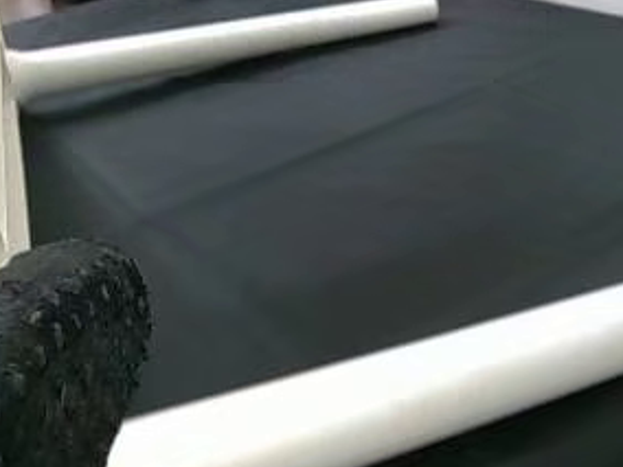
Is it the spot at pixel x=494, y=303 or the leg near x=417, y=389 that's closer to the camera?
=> the leg near x=417, y=389
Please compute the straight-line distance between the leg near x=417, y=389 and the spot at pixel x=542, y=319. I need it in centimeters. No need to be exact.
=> 6 centimeters
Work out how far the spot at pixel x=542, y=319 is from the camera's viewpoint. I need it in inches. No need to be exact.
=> 12 inches
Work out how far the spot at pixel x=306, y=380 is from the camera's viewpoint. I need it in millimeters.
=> 286 millimeters
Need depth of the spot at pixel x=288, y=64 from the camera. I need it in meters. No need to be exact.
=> 0.72 meters
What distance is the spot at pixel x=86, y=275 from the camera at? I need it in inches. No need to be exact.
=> 3 inches
